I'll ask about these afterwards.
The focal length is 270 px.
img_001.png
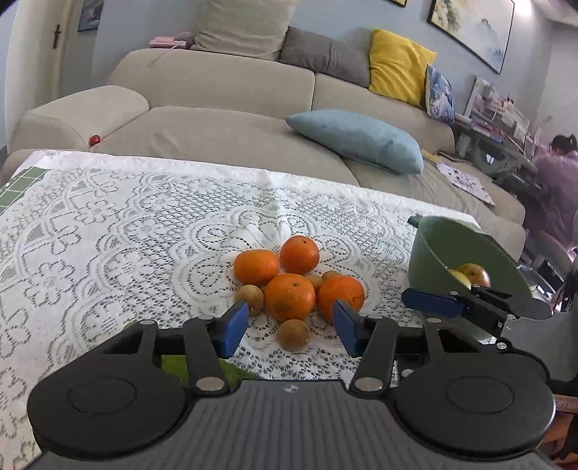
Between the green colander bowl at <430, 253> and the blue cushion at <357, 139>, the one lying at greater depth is the blue cushion.
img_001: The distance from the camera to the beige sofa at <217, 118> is 78.0 centimetres.
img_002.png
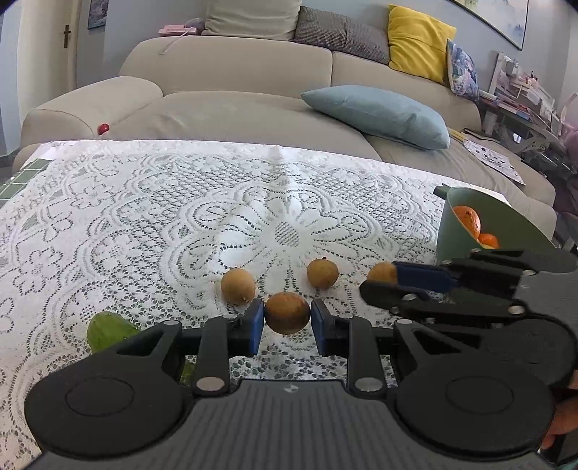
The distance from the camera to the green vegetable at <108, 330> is 12.7 centimetres.
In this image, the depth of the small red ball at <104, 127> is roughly 54.0 centimetres.
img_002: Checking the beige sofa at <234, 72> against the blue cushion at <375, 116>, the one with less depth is the blue cushion.
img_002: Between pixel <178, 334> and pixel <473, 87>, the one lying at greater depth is pixel <473, 87>.
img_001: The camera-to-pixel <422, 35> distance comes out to 114.0 centimetres.
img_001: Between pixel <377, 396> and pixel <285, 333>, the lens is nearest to pixel <377, 396>.
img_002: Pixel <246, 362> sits 16.6 centimetres from the camera.
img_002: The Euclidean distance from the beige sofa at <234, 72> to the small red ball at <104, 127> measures 67.1 centimetres.
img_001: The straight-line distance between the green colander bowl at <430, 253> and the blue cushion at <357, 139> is 59.1 centimetres.
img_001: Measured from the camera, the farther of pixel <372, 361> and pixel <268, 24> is pixel <268, 24>.
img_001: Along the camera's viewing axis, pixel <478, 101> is 137.9 centimetres out.
